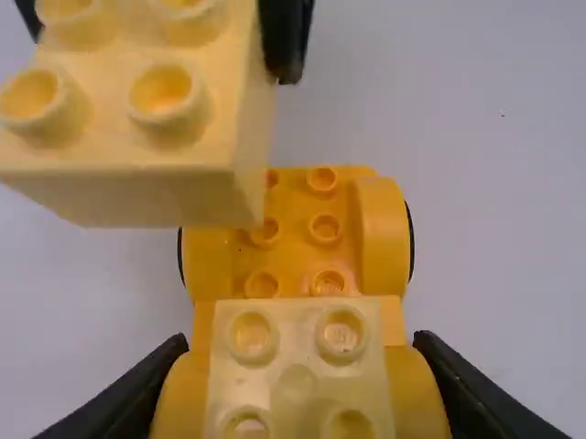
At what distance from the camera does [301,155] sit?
0.139 meters

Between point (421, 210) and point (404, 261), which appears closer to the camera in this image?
point (404, 261)

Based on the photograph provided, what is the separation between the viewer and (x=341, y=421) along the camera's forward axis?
0.061 metres

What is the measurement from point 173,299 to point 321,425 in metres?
0.071

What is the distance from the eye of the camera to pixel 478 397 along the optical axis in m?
0.060

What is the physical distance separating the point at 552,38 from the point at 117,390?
214 millimetres

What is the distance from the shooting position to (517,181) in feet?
0.419

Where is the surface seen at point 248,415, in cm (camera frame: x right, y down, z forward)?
(-0.9, 3.3, 6.1)

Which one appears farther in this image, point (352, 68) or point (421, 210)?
point (352, 68)

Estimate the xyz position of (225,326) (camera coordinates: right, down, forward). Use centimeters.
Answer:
(-1.4, 2.0, 6.7)

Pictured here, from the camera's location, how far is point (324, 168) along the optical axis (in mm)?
102

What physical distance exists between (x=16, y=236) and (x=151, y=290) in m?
0.059

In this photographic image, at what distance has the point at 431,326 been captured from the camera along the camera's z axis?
10.5 cm

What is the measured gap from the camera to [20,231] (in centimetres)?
13.0

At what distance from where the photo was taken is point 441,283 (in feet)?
0.365

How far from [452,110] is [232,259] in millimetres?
112

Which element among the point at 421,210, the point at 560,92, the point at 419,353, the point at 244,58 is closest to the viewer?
the point at 244,58

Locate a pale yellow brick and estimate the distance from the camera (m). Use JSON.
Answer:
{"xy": [298, 377], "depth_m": 0.063}
